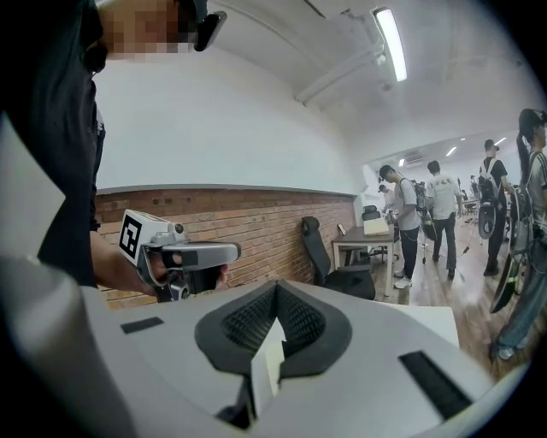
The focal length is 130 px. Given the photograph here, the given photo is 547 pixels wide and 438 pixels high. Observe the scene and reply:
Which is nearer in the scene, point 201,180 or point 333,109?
point 201,180

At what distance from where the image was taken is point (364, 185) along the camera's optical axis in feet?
8.141

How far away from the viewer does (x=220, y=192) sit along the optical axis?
0.843 m

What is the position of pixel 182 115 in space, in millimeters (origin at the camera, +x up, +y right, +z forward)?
(629, -578, 566)

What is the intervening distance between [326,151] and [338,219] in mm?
1071

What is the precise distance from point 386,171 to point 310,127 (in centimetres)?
118.8

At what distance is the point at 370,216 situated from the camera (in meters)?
2.461

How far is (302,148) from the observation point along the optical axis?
132.1 centimetres

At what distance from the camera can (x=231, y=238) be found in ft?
2.832

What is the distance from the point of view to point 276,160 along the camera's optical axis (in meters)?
1.036

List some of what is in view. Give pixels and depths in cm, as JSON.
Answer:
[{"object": "desk", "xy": [368, 243], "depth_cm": 134.9}, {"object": "office chair", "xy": [326, 266], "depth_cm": 124.2}]

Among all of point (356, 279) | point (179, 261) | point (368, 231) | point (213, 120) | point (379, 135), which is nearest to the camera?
point (179, 261)

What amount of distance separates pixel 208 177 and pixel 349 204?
8.428ft

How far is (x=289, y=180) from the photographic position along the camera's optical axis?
43.70 inches

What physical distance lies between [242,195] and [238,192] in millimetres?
39

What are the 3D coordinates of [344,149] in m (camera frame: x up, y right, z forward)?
(1.447, 1.423, 2.355)

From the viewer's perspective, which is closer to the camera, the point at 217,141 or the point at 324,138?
the point at 217,141

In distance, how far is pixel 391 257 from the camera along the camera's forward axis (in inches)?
45.87
